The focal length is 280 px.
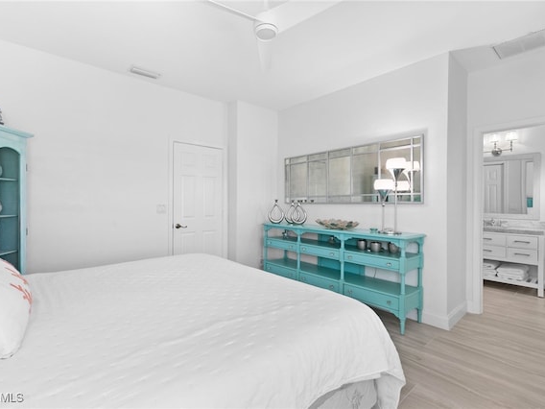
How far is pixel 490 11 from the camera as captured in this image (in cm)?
222

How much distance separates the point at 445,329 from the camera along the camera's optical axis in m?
2.79

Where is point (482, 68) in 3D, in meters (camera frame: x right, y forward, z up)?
(2.27, 3.13, 1.48)

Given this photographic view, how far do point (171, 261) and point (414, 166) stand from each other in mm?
2628

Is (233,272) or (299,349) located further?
(233,272)

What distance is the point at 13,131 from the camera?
7.45 ft

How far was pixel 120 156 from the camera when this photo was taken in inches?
128

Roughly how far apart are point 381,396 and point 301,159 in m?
3.19

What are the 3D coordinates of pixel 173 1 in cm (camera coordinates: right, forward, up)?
(-73, 203, 149)

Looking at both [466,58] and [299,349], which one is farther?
[466,58]

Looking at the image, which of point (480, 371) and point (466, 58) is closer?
point (480, 371)

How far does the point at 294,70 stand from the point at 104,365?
314 cm

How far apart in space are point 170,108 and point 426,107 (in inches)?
120

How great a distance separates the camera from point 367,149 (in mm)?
3427

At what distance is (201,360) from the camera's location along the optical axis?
0.99 m

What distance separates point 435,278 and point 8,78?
181 inches

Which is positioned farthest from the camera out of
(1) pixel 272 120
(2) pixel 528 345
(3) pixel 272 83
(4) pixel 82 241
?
(1) pixel 272 120

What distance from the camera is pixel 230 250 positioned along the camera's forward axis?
13.8 feet

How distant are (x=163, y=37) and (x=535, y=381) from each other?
3.94 meters

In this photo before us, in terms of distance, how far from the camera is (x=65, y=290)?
167cm

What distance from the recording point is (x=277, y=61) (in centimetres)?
298

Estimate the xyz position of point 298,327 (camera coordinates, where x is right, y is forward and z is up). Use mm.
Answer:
(115, 1252, -548)

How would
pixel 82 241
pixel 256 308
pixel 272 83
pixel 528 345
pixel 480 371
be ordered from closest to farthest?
pixel 256 308 → pixel 480 371 → pixel 528 345 → pixel 82 241 → pixel 272 83
